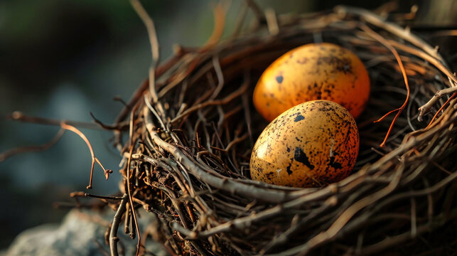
For the point at column 443, row 139 and the orange speckled egg at column 313, row 80, whose distance to the camera is larger?
the orange speckled egg at column 313, row 80

For the point at column 330, row 89 and the point at column 280, row 205, whose distance to the camera is larger?
the point at column 330, row 89

How far off is the point at column 357, row 211 from whoever took this picture?
0.113 m

What is the distance between the orange speckled egg at column 313, row 80 and the point at column 357, row 211, measured point to point?
0.049 m

How far would I have to move to get from the point at column 443, row 139 to the point at column 280, row 205 in a straight line?
0.039 m

